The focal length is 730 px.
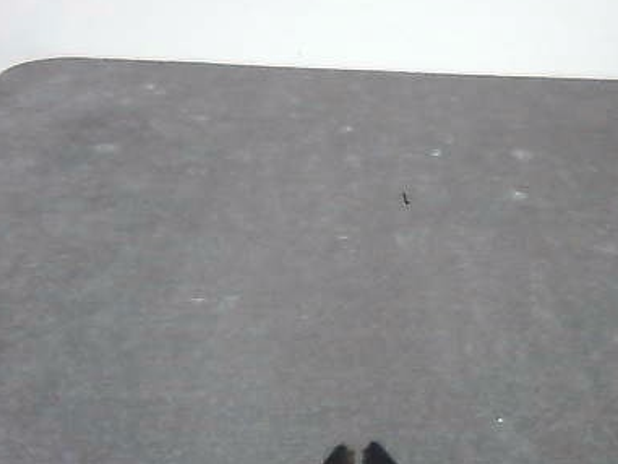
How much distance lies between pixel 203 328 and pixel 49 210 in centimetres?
15.7

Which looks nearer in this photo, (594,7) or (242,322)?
(242,322)

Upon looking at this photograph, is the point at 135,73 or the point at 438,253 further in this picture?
the point at 135,73

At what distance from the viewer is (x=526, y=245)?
42.5 centimetres

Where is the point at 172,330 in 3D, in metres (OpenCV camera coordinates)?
(-0.064, 0.046, 0.349)

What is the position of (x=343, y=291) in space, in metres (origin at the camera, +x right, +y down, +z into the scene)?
(0.018, 0.031, 0.380)

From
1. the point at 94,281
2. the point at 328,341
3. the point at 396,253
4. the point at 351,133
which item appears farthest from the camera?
the point at 351,133

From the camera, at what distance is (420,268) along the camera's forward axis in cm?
40.1

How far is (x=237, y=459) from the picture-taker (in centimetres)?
27.6

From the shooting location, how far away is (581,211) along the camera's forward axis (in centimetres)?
46.4

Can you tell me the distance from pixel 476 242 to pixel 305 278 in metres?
0.107

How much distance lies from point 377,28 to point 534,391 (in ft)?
1.523

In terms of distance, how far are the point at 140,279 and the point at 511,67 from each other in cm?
46.6

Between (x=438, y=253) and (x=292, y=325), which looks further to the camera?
(x=438, y=253)

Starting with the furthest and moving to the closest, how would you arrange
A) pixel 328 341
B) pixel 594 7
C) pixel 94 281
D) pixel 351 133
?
1. pixel 594 7
2. pixel 351 133
3. pixel 94 281
4. pixel 328 341

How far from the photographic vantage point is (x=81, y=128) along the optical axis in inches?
22.44

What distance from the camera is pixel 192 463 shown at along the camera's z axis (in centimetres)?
27.6

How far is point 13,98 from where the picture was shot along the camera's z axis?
62.9cm

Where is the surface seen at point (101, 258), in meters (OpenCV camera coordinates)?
(-0.111, 0.015, 0.406)

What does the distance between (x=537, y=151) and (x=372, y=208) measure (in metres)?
0.165

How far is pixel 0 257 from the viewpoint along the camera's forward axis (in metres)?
0.407

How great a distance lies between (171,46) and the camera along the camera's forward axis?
70.8cm

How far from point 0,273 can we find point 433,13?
460mm
